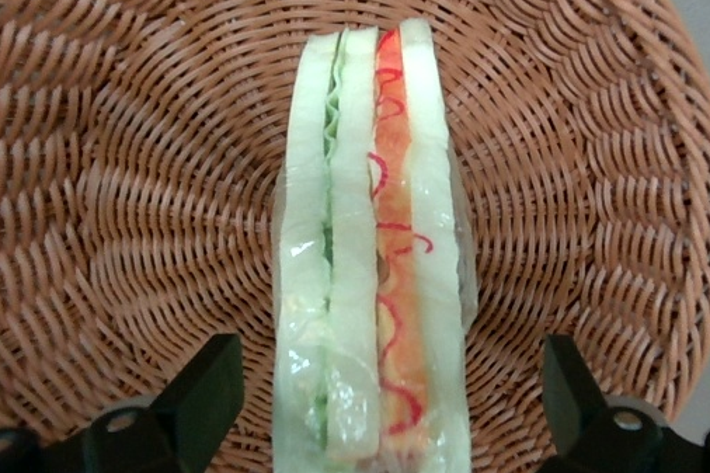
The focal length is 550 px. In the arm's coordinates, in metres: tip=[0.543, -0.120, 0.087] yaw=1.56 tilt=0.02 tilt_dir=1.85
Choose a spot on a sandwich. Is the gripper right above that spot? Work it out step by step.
Sandwich: pixel (371, 278)
Where the gripper would land: (397, 347)
Error right in the picture ≈ -0.006 m
Error up in the picture ≈ 0.026 m
Picture right, in the arm's axes = (cos(yaw), sin(yaw)) = (cos(1.56), sin(1.56)) = (0.011, 1.000)
Picture up, in the arm's axes = (-sin(yaw), cos(yaw)) = (-1.000, 0.011)
Move = error right × picture right + error up × picture up = -0.006 × (0.011, 1.000) + 0.026 × (-1.000, 0.011) = (-0.026, -0.006) m
New position = tip + move = (0.543, -0.120) + (-0.026, -0.006) = (0.517, -0.126) m
Distance to move = √((-0.026)² + (-0.006)²) = 0.027 m
Lined up (within 0.02 m)? 0.027 ≥ 0.02, so no
